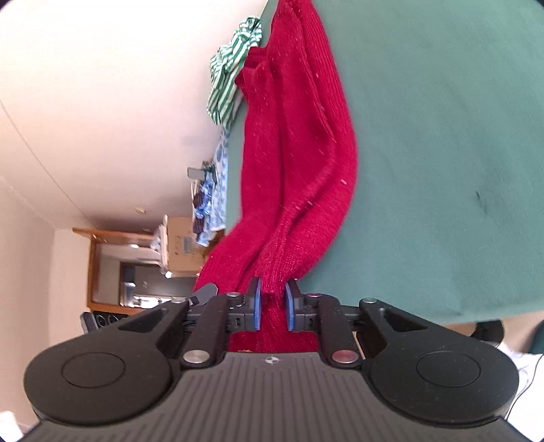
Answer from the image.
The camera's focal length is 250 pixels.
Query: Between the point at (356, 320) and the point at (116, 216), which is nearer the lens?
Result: The point at (356, 320) is closer.
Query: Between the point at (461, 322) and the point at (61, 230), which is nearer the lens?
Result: The point at (461, 322) is closer.
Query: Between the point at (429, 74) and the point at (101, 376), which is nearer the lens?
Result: The point at (101, 376) is closer.
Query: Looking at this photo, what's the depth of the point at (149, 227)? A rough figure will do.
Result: Looks like 225 cm.
